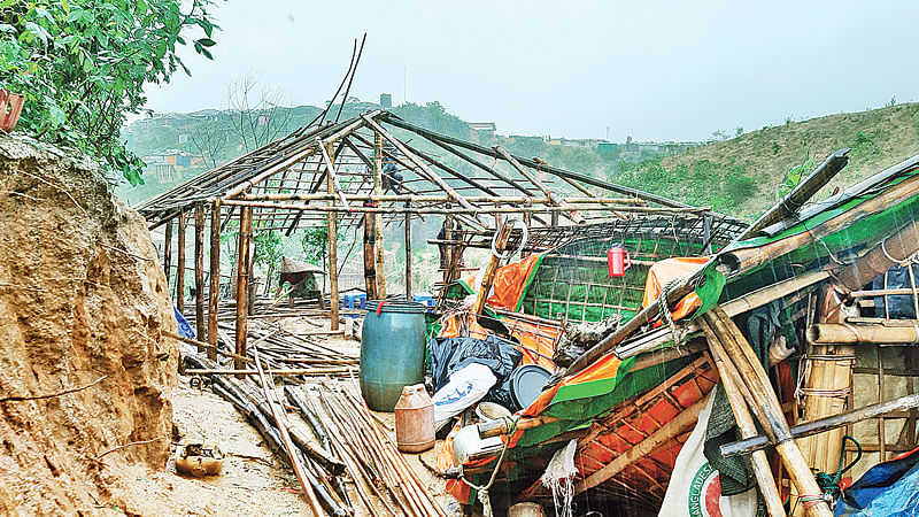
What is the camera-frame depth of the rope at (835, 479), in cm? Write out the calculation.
Edges: (859, 443), (823, 495)
Actual size across the view ≈ 25.9 cm
Size in the image = sqrt((859 - 823)^2 + (495 - 443)^2) = 63 px
Focal length ≈ 550 px
Distance from the camera = focal length * actual size / size in the image = 550 * 25.9 / 63 = 226.1 cm
